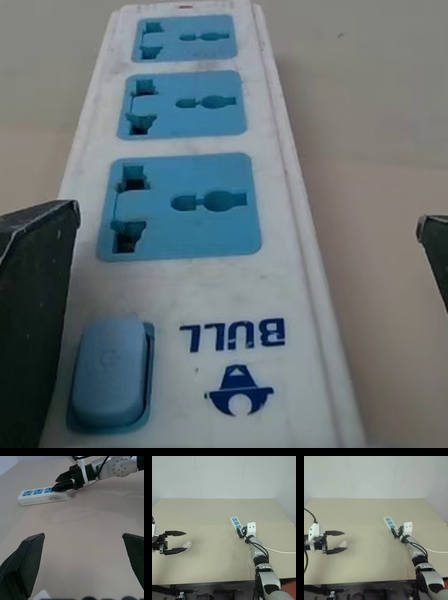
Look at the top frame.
How long is the blue rocker switch at <111, 372> in reality, in cm? No need to be exact. Number only.
Answer: 2
What distance is there between the blue rocker switch at <111, 372> and the strip at <308, 260>, in cm? No need to be exact. Number only.
Answer: 4
I want to know how far the blue rocker switch at <111, 372> is from the camera. Measure in cm. No need to be exact. Number only.
Answer: 9
The strip at <308, 260> is how far from the camera, in cm? No need to be exact. Number only.
Answer: 10
